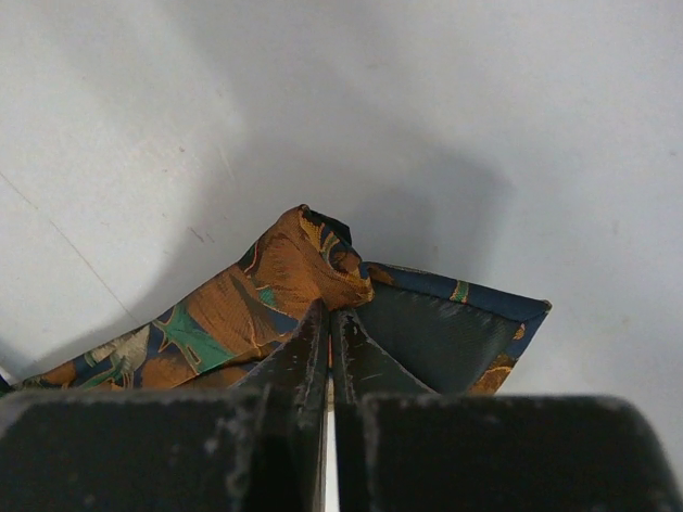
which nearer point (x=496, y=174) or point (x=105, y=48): Point (x=496, y=174)
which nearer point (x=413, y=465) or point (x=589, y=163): Point (x=413, y=465)
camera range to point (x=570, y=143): 15.0cm
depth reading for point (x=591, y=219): 15.6cm
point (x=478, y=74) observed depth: 15.2cm
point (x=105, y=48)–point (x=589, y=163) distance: 18.9cm
